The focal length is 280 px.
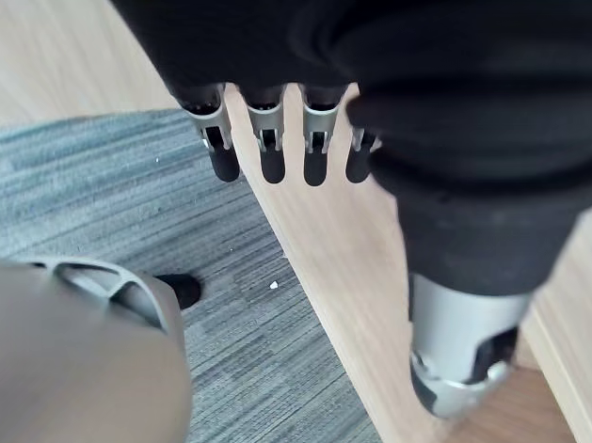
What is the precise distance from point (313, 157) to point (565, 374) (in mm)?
216

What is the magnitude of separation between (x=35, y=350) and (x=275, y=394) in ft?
1.70

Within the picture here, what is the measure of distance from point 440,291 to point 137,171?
612mm

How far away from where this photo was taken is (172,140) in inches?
23.26

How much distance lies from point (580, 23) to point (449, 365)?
6.4 cm

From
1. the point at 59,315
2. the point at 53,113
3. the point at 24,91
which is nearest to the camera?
the point at 59,315

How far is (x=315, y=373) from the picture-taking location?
573 mm

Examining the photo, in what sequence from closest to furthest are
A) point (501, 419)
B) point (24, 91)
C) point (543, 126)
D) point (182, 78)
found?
point (543, 126), point (182, 78), point (24, 91), point (501, 419)

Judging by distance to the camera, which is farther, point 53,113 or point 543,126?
point 53,113

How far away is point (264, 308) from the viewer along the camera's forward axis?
572 millimetres

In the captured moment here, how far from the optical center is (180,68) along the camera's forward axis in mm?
76

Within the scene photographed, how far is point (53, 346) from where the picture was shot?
119 mm

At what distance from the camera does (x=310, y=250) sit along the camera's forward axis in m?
0.56

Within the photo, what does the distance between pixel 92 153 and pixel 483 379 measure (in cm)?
65.6

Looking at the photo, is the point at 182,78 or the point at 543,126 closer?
the point at 543,126

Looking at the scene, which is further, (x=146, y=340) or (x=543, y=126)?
(x=146, y=340)

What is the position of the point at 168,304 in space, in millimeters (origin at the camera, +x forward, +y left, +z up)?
(184, 81, -53)

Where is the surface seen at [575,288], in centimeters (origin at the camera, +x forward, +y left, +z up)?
(18.5, -18.8, -4.5)

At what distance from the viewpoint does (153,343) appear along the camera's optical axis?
0.15 meters

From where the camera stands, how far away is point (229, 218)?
1.939ft

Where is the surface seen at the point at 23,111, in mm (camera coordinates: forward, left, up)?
(447, 413, 167)

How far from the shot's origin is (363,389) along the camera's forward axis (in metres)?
0.57

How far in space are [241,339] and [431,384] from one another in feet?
1.75
